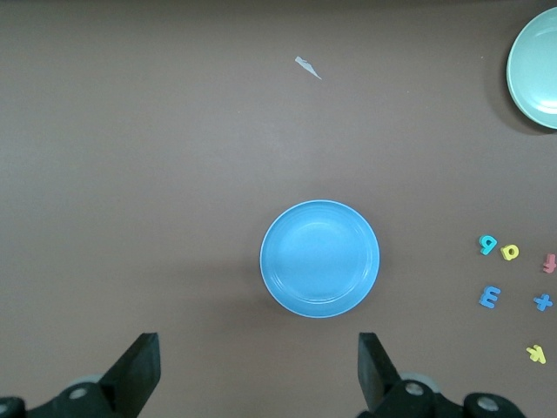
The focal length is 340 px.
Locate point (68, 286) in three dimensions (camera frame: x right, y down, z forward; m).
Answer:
(-0.365, 0.127, 0.574)

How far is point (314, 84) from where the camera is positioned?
1.834ft

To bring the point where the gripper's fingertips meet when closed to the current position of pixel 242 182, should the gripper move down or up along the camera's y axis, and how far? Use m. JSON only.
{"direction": "up", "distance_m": 0.113}

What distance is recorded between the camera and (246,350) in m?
0.59

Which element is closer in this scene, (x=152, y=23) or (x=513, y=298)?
(x=152, y=23)

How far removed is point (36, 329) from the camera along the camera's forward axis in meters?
0.58

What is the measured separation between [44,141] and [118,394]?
58.7cm

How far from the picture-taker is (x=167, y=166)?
1.849 feet

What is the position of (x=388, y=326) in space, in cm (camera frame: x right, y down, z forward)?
(18.8, 19.8, 58.8)

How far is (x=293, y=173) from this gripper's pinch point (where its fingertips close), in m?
0.42

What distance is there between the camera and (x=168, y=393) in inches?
23.18

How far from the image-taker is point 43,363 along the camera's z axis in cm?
58.2

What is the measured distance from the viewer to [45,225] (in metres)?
0.57

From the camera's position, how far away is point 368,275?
56.2 centimetres

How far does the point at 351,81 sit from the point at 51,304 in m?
0.64

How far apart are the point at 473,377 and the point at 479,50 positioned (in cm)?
56.8

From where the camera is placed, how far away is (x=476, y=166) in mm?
573

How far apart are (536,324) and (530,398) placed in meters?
0.14

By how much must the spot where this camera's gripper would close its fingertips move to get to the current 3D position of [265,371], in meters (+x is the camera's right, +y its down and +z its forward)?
(-0.018, 0.216, 0.425)

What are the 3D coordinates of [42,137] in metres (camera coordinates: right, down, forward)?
(-0.398, -0.126, 0.557)

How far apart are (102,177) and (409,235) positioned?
0.53 meters

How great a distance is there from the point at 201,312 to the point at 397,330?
13.50 inches

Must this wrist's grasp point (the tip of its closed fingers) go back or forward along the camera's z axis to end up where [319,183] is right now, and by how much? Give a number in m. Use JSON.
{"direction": "forward", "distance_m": 0.406}
